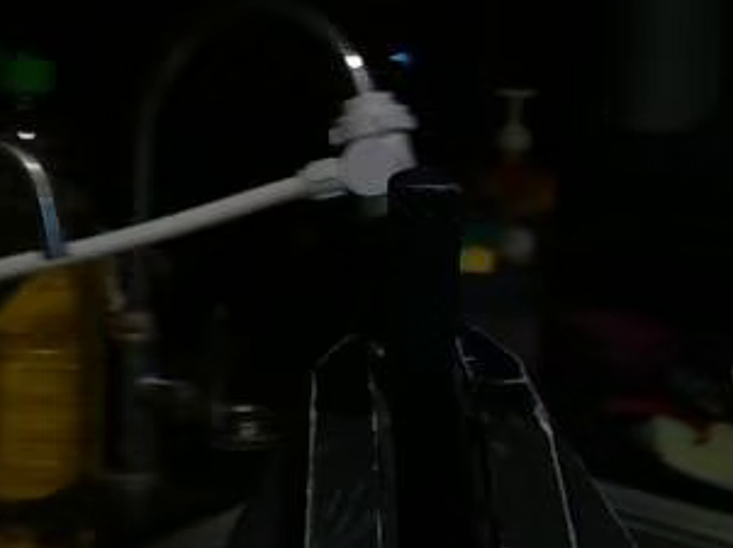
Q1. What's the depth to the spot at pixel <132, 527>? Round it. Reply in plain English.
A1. Around 58 centimetres.

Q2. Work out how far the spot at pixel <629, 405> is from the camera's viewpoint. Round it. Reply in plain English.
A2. 81 centimetres.

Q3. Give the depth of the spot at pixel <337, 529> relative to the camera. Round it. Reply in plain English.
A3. Around 7 centimetres.

